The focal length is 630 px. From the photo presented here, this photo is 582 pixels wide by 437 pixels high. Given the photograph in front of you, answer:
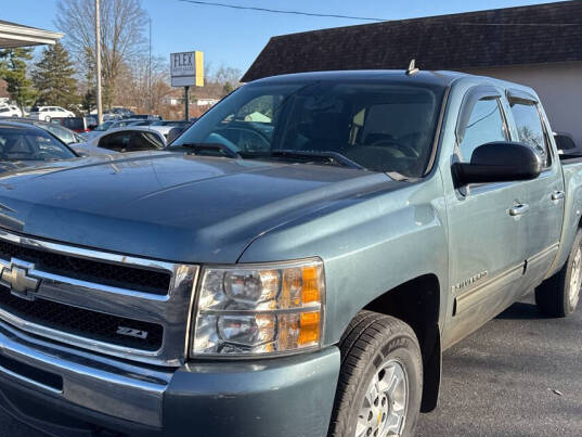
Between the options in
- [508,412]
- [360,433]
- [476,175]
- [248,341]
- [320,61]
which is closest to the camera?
[248,341]

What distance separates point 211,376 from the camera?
1.94 metres

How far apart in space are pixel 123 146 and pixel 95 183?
8128mm

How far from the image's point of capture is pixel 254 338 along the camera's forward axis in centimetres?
199

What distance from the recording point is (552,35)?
77.6 ft

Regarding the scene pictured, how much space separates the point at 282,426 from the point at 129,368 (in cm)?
54

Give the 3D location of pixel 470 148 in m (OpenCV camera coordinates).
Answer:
(0.96, -0.37, 3.43)

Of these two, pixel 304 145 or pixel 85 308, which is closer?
pixel 85 308

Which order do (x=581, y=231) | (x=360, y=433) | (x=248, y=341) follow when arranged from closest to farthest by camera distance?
1. (x=248, y=341)
2. (x=360, y=433)
3. (x=581, y=231)

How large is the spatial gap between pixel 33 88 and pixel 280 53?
38271mm

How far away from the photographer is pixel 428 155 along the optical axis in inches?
122

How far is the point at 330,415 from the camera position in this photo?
2140mm

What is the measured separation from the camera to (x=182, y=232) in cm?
201

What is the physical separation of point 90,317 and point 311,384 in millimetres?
802

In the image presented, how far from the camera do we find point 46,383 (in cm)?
220

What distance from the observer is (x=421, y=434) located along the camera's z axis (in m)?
3.34

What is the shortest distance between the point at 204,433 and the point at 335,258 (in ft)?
2.35

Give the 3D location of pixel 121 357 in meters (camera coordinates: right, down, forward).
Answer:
(-0.57, 0.47, 2.07)

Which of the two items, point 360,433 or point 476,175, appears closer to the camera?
point 360,433

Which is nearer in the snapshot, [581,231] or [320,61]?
[581,231]

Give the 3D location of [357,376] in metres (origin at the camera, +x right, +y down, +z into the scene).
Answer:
(0.24, 0.57, 2.24)

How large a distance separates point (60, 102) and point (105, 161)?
65499 mm

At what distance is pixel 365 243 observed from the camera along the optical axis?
230 cm
